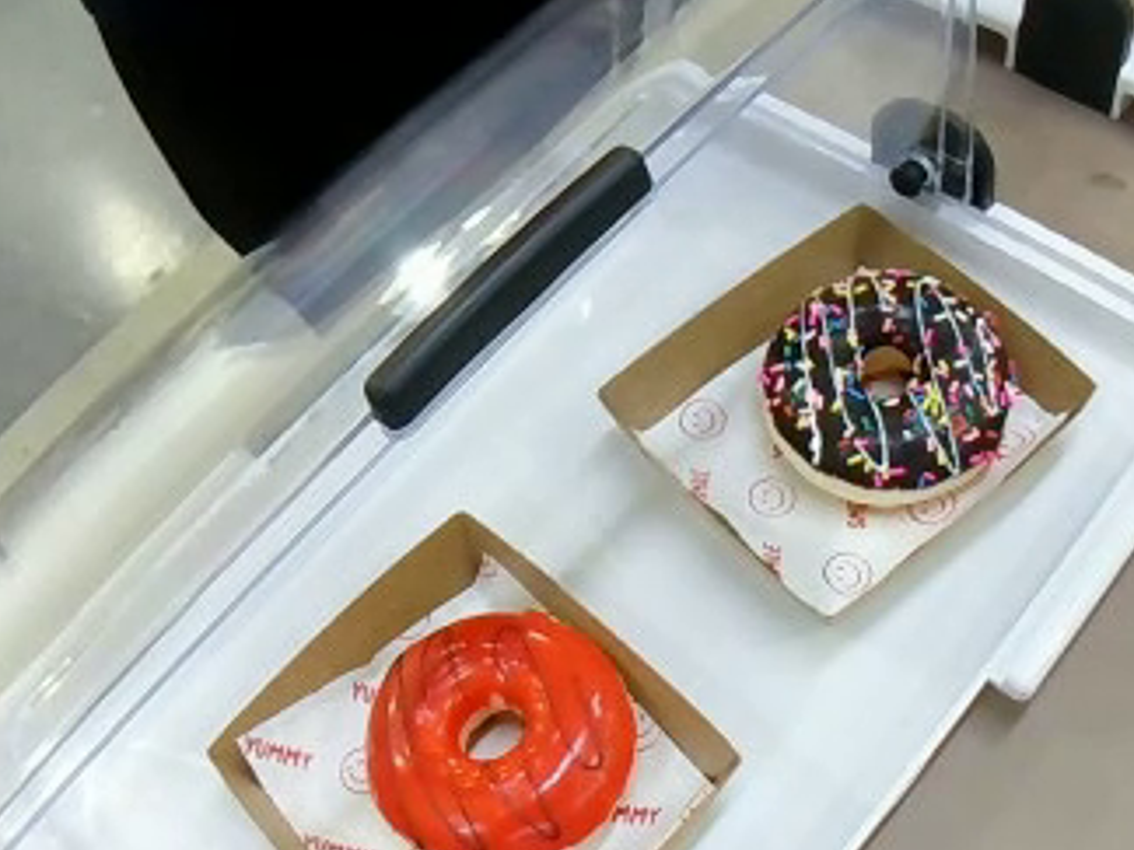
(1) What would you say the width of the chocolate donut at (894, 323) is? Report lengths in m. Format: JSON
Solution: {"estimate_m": 0.093}
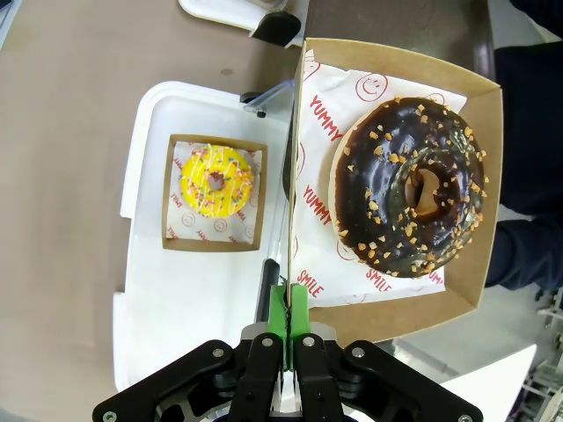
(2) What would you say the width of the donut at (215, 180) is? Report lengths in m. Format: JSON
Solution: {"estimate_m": 0.092}
